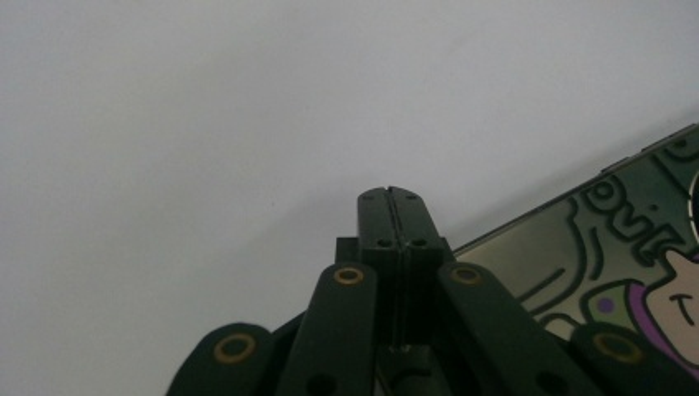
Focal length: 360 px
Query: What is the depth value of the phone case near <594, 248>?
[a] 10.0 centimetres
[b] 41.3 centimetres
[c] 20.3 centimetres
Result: a
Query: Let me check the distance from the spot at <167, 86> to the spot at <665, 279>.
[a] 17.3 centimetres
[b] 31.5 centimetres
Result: a
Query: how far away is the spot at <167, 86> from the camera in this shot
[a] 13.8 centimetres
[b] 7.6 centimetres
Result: a
